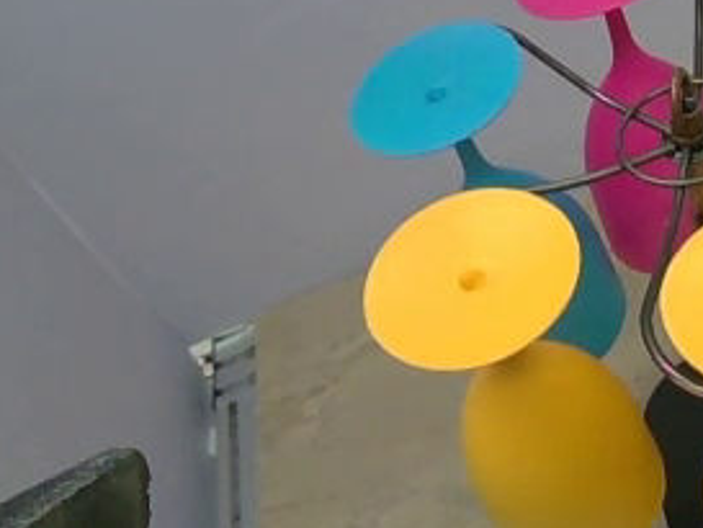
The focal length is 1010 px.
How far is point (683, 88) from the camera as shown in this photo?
354 millimetres

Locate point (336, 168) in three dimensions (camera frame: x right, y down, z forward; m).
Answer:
(-0.010, -0.073, 0.787)

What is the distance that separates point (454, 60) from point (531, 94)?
1.179ft

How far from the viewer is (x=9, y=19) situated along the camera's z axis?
2.242 feet

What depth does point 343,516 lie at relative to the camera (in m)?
0.710

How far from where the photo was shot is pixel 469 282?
0.337 meters

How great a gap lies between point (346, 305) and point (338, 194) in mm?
98

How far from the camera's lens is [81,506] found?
5.04 inches

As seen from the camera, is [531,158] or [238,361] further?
[238,361]

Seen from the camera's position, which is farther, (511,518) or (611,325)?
(611,325)

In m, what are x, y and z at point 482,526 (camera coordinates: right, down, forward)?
(0.088, 0.175, 0.656)

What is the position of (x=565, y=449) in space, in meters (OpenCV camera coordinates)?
(0.083, 0.072, 0.379)

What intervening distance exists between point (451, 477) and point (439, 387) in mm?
80

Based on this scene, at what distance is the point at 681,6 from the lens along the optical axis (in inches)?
27.98

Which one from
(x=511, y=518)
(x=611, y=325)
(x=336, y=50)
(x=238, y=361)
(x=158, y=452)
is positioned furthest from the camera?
(x=238, y=361)

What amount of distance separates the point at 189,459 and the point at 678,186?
558mm

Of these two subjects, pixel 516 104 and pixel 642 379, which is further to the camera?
pixel 516 104

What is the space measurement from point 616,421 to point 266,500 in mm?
409

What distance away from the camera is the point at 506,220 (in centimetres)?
34.3

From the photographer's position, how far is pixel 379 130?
40.6cm

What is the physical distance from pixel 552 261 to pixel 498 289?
0.066ft

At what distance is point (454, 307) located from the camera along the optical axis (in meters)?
0.331

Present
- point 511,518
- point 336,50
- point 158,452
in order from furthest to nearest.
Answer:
point 158,452 → point 336,50 → point 511,518
